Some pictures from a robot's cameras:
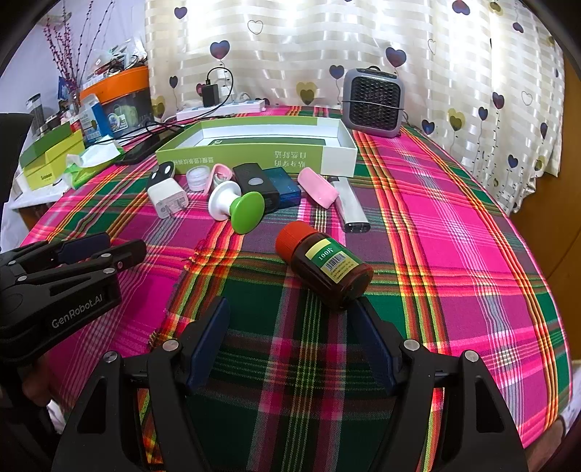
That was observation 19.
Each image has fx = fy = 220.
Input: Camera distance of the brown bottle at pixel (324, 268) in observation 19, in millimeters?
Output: 109
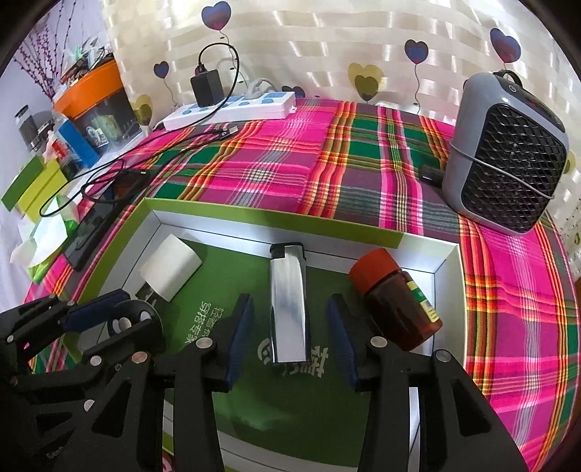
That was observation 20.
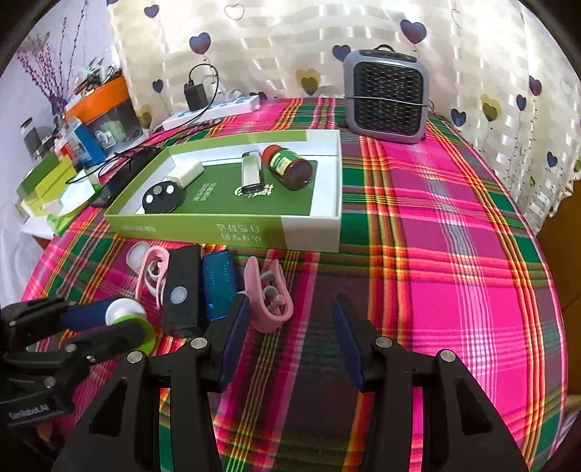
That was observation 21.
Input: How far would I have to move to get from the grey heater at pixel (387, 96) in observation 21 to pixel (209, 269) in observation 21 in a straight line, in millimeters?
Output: 282
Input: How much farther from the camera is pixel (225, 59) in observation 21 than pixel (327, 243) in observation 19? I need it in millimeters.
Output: 280
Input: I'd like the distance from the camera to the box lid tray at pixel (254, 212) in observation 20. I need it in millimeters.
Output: 137
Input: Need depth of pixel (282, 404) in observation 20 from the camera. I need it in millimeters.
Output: 98
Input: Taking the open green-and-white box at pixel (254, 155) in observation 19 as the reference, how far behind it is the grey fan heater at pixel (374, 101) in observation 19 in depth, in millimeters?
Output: 99
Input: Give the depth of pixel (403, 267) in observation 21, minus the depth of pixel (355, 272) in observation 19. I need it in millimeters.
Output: 42
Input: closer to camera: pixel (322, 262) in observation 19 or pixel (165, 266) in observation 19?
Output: pixel (322, 262) in observation 19
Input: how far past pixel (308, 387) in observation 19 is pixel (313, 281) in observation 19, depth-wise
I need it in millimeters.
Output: 24
